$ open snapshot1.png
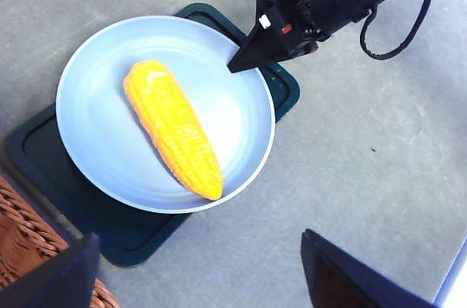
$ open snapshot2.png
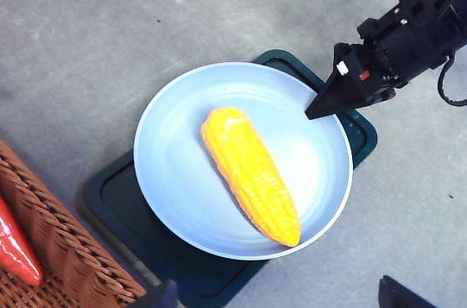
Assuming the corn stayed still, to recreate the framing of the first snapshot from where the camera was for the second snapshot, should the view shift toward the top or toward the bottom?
Toward the bottom
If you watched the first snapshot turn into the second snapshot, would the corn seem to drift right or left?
Right
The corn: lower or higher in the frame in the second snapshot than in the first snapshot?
Lower
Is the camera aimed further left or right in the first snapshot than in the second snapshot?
Right
